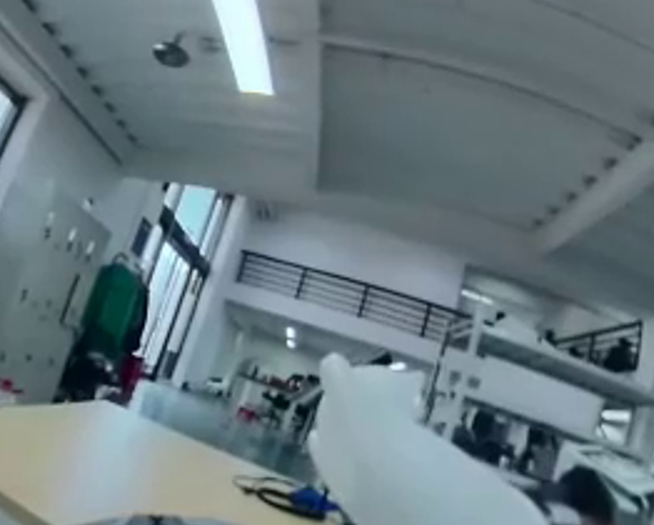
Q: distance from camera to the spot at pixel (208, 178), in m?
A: 3.37 m
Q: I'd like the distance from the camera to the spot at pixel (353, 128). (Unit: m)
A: 2.79 m
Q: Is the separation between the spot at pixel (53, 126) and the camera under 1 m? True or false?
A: False
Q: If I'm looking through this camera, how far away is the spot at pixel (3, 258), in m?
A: 1.81 m
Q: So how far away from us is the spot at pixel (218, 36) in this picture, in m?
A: 2.12 m
